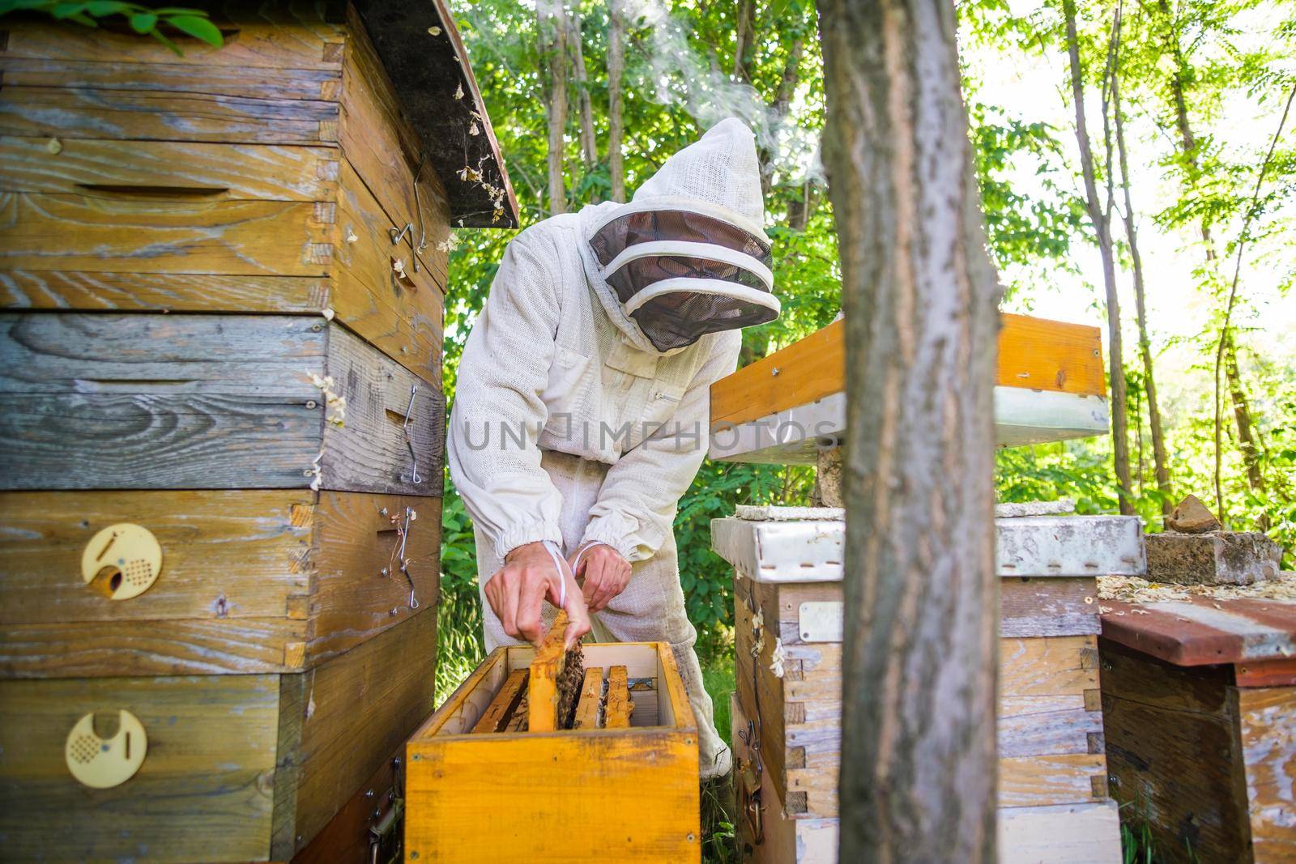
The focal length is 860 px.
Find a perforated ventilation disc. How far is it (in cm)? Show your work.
Position in the image: (105, 753)
Edges: (68, 766), (147, 736)
Apparent size = √((147 − 68)² + (766 − 736)²) = 85 px
Real size ≈ 8.3 cm
Distance = focal length × real size / apparent size = 860 × 8.3 / 85 = 84.0 cm
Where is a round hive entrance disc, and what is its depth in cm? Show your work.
Position in the image: (122, 561)
Edges: (82, 574), (161, 546)
Apparent size = √((161 − 82)² + (574 − 546)²) = 84 px
Real size ≈ 8.4 cm
Distance = focal length × real size / apparent size = 860 × 8.4 / 84 = 86.0 cm
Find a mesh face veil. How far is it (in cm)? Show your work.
Position in the image: (693, 242)
Edges: (660, 349), (732, 121)
Apparent size = √((732 − 660)² + (349 − 121)²) = 239 px
Real size ≈ 37.0 cm
Distance = focal length × real size / apparent size = 860 × 37.0 / 239 = 133.1 cm
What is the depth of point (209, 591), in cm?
87.9
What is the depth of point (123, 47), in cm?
94.7
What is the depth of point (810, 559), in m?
0.969
